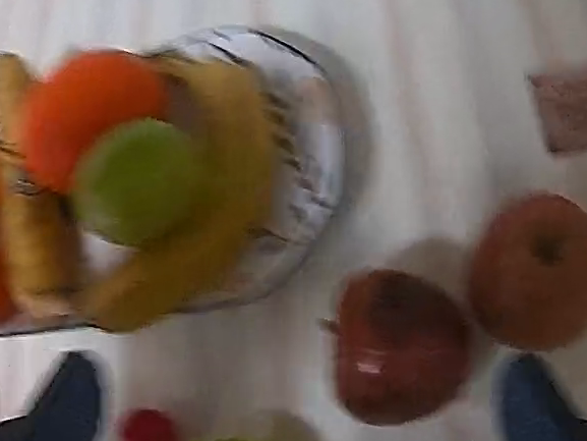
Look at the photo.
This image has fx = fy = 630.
For the bruised red apple at (402, 332) to end up at the green apple at (136, 189), does it shift right or left?
Options: right | left
left
Is a finger opening of 2 centimeters wide enough for the green apple at (136, 189)?
Options: Yes | No
No
Quick one: in the image, is the bruised red apple at (402, 332) down or up from the green apple at (136, 189)?
Options: up | down
down
Is the width of the bruised red apple at (402, 332) greater than 3.4 centimeters?
Options: Yes | No
Yes
